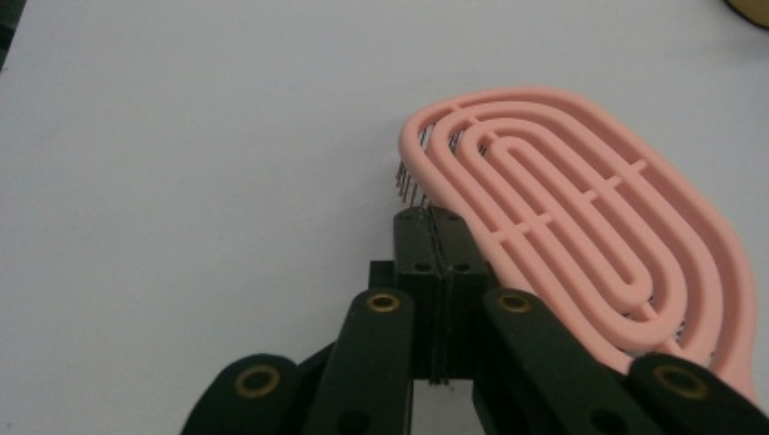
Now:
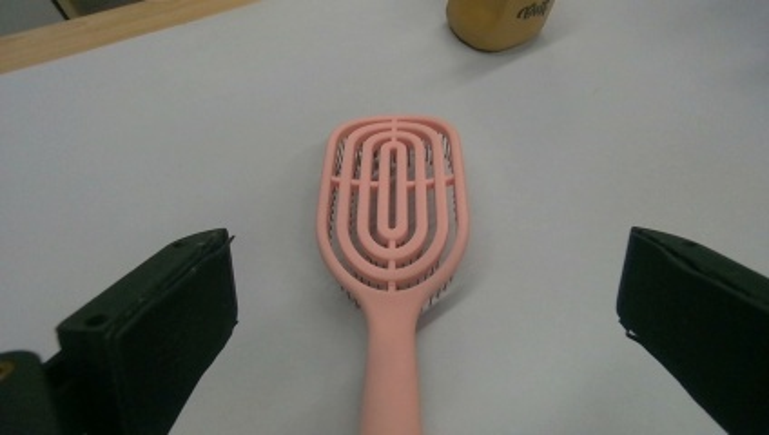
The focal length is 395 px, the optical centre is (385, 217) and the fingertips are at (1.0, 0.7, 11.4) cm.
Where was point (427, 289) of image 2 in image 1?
[747, 360]
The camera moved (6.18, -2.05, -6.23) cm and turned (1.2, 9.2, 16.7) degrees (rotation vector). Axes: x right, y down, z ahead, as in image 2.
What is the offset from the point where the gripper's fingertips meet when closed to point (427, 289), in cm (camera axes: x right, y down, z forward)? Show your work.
Match in image 1: (747, 360)
Lens distortion: small
Corrected for the turn = (747, 360) rotated by (-1.2, -9.2, -16.7) degrees = (669, 262)
Disparity in x = 669 - 427 = 242 px
Pixels from centre = 669 - 385 = 284 px
Depth = (focal length * move right - pixels from centre * move ahead) / disparity = (395 * 6.18 - 284 * (-6.23)) / 242 = (2441.1 - (-1769.32)) / 242 = 4210.42 / 242 = 17.4 cm
Right of the camera = (x - centre x) * depth / focal length = (427 - 385) * 17.4 / 395 = 1.9 cm
Down from the camera = (y - centre y) * depth / focal length = (289 - 217) * 17.4 / 395 = 3.2 cm
From the fingertips = (right, down, depth) - fingertips = (1.9, 3.2, 17.4) - (1.0, 0.7, 11.4) = (0.9, 2.5, 6.0) cm
Between the fingers? no
